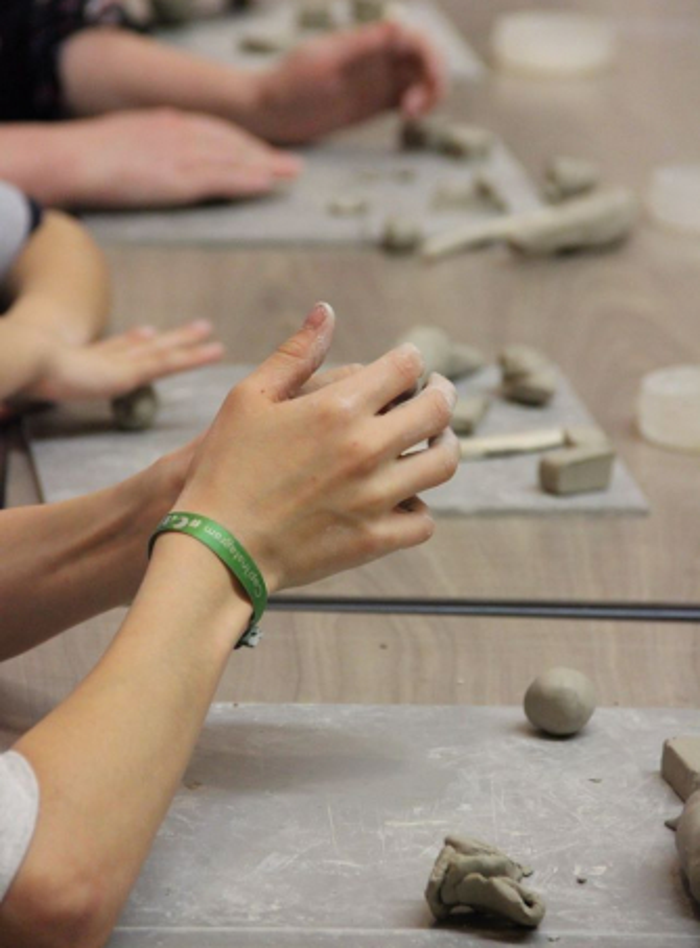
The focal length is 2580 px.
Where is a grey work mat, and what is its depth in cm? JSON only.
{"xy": [201, 395], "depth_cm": 186.6}
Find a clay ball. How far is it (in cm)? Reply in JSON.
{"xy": [561, 702], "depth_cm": 140.6}
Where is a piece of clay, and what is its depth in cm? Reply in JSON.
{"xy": [548, 228], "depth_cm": 219.0}
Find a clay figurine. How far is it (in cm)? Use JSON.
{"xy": [481, 884], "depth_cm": 124.7}
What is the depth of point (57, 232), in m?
2.00
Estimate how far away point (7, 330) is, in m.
1.77
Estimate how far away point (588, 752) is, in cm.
140.4
